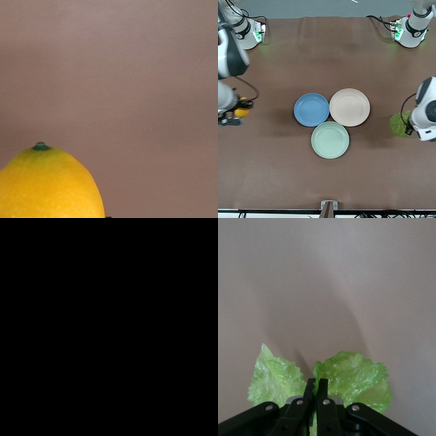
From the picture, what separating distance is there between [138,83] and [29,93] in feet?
0.464

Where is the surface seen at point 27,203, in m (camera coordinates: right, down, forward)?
(-0.035, 0.041, 0.112)

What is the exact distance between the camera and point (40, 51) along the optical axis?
0.330 meters

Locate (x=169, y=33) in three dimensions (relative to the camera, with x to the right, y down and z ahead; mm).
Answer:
(73, -93, 363)

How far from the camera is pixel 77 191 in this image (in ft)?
0.401

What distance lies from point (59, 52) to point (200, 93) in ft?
0.648

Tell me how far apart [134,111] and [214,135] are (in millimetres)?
128

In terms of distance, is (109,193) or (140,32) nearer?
(140,32)

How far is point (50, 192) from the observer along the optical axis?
0.379ft

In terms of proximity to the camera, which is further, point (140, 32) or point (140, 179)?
point (140, 179)

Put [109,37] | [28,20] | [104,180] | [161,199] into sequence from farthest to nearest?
1. [161,199]
2. [104,180]
3. [109,37]
4. [28,20]

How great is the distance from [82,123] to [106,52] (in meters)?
0.097

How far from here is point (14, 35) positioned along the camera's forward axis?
0.318 metres

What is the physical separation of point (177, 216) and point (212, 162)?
0.104 m

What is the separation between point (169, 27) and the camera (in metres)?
0.361

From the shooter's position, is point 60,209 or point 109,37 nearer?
point 60,209

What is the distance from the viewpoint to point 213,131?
0.421 metres

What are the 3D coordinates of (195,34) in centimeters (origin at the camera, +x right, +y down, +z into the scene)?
(10.7, -9.3, 37.2)

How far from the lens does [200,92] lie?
1.303 ft

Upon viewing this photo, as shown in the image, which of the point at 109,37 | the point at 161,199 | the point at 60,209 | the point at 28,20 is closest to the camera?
the point at 60,209

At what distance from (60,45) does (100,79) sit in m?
0.066

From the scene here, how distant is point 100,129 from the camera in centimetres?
37.8

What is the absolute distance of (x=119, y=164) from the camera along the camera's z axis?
1.314ft
